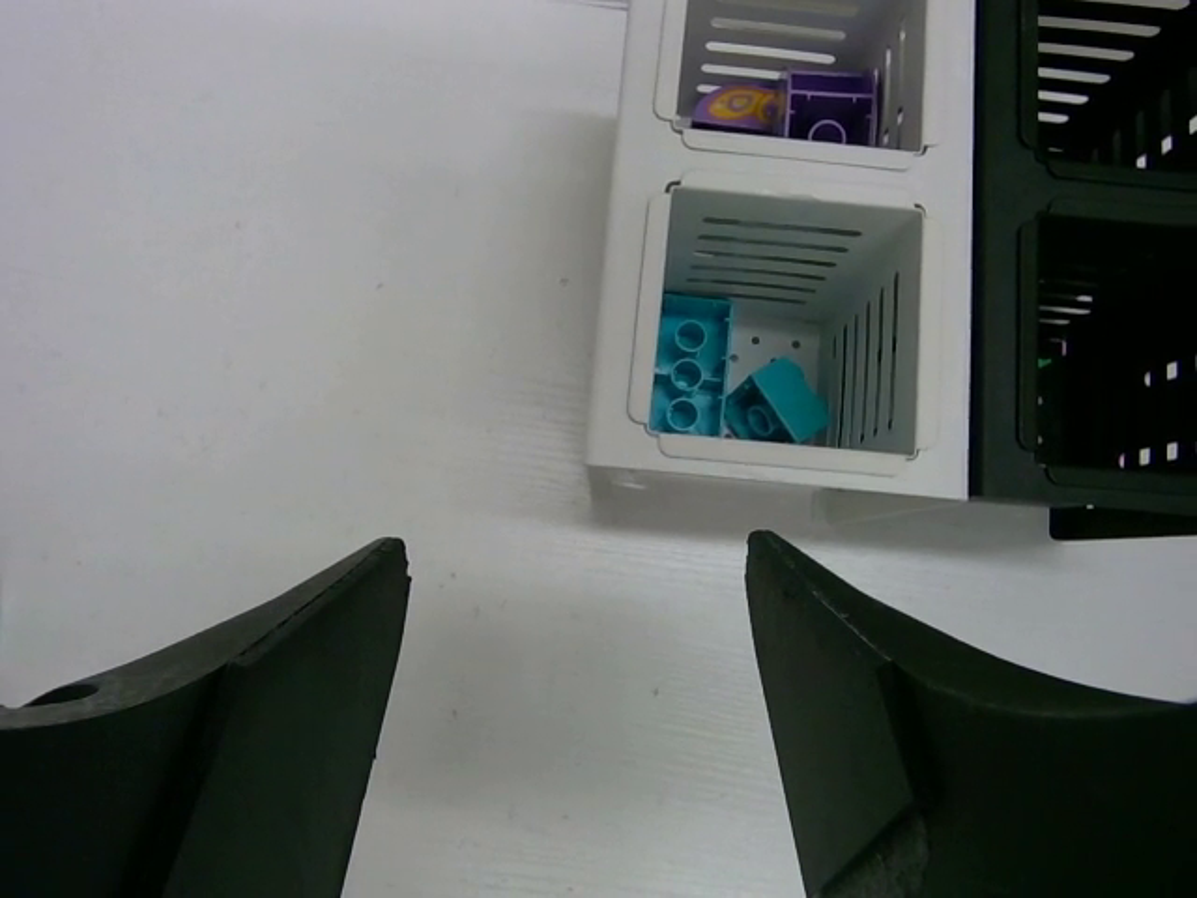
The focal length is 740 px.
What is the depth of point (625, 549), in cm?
32.9
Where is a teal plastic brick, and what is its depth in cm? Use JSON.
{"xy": [775, 406], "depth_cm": 27.7}
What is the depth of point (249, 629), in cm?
9.6
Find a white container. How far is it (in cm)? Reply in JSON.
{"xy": [874, 318], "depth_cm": 24.9}
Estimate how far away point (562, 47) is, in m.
0.36
